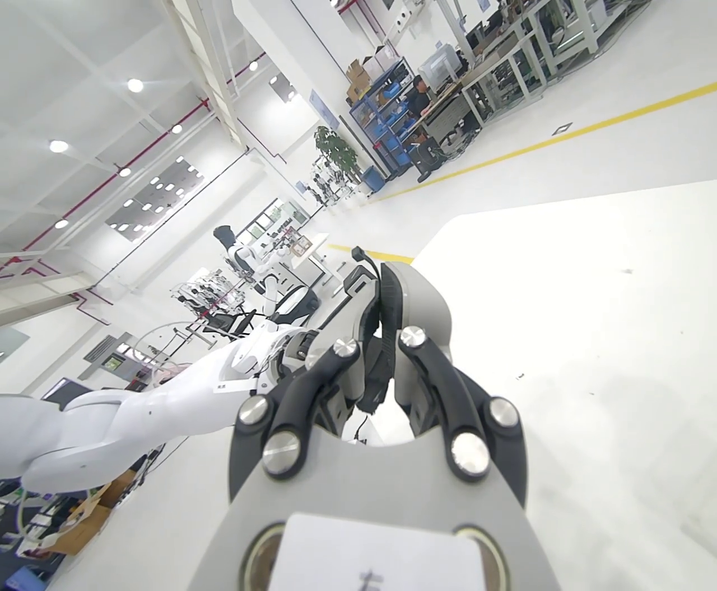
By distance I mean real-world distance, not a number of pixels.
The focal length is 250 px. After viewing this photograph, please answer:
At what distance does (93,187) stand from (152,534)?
6.468 metres

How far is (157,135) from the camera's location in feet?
17.841

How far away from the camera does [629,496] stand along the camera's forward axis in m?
0.216

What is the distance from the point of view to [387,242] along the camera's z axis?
10.323ft

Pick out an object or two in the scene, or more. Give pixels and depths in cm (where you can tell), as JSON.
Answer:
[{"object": "zip tie", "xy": [359, 255]}, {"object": "plant", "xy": [336, 146], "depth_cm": 489.7}]

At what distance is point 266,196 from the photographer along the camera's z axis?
6.376 meters

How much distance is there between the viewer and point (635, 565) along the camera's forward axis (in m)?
0.189

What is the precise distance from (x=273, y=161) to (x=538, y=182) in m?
6.225

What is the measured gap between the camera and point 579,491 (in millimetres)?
238

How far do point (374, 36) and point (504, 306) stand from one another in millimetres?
7057

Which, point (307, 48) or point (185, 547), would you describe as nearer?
point (185, 547)

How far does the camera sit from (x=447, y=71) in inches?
138.93

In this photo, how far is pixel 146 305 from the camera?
17.652ft

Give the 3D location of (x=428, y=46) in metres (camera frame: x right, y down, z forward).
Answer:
(0.815, -3.883, 4.219)

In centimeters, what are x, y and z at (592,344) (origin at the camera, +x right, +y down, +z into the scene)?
(26.6, 8.5, 31.3)

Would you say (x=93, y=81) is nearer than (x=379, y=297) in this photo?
No

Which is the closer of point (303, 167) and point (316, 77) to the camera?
point (316, 77)

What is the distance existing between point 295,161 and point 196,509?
6531 mm
